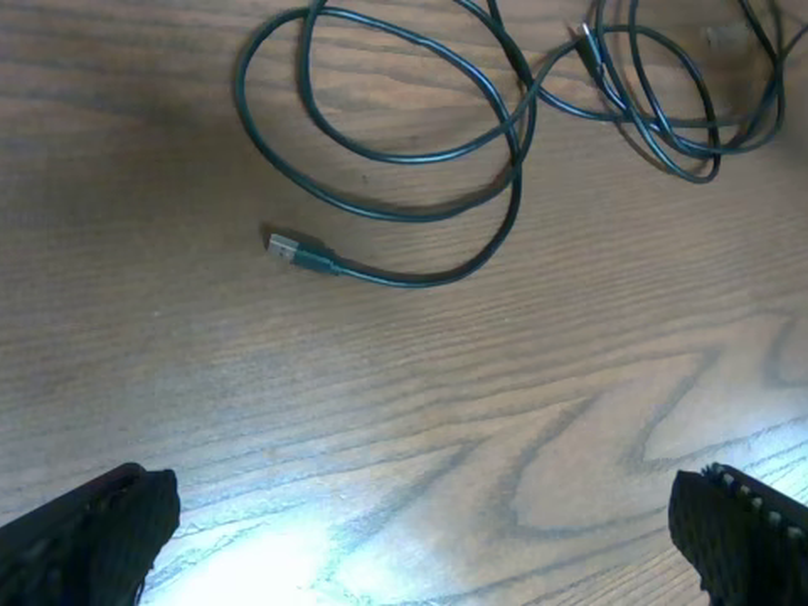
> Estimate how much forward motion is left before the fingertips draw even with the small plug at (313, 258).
16.9 cm ahead.
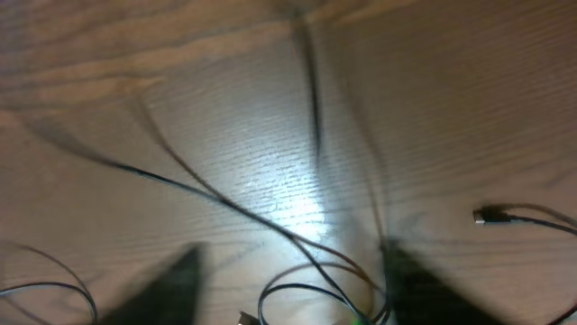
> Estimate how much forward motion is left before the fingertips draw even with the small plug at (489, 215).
15.5 cm ahead.
